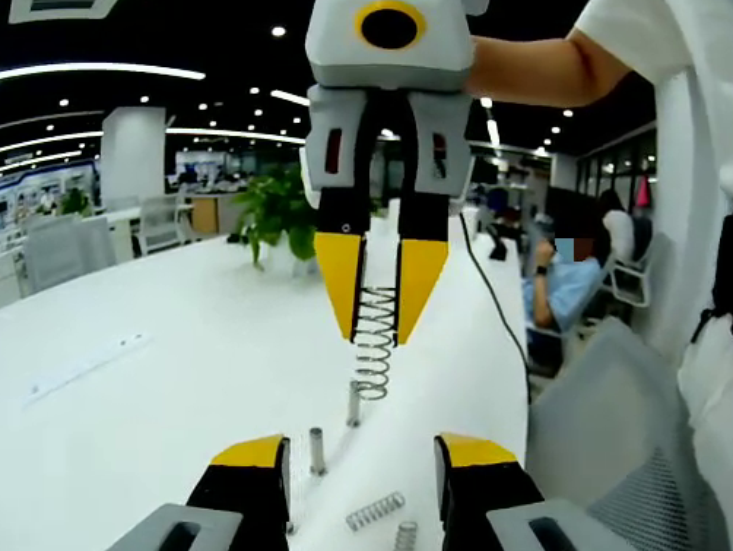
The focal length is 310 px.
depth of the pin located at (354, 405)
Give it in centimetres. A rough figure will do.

31 cm

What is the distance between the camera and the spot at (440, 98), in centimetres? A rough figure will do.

14 cm

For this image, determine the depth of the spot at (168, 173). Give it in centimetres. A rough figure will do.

497 cm

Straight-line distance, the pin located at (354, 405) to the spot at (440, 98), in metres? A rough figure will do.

0.29 m

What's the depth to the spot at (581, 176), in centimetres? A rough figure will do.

477 cm

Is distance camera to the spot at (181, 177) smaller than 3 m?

No

